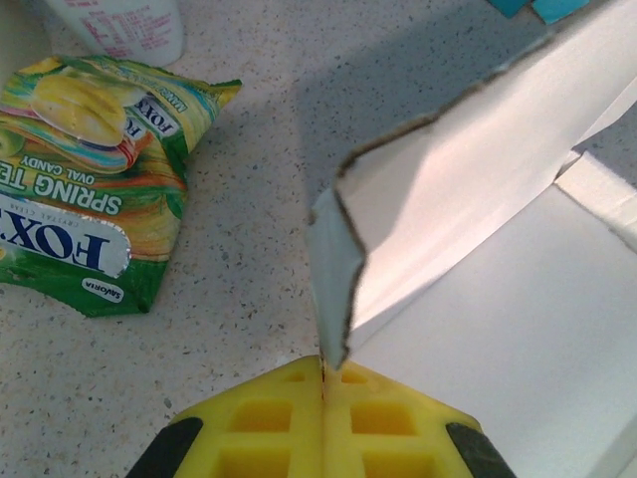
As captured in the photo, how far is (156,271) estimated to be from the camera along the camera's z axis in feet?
0.71

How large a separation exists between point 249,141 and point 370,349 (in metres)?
0.15

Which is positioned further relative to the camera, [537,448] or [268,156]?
[268,156]

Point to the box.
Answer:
[458, 189]

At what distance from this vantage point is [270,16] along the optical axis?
0.993 feet

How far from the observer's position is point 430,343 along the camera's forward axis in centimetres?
21.6

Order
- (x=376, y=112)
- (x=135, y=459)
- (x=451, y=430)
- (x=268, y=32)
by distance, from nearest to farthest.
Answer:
(x=451, y=430) → (x=135, y=459) → (x=376, y=112) → (x=268, y=32)

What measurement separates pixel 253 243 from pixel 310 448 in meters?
0.19

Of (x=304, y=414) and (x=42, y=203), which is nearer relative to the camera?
(x=304, y=414)

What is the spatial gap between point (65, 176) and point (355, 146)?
17.4 centimetres

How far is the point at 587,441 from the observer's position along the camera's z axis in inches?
7.85

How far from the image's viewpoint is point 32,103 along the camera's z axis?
203 mm

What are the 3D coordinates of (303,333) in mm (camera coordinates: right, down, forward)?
(-9, 53, 218)

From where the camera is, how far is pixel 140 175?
21.8 cm

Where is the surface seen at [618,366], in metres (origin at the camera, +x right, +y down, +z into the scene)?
(0.167, 0.071, 0.213)

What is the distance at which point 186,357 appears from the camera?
212 millimetres

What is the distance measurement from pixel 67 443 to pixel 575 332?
0.925 feet

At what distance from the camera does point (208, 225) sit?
24.0 centimetres
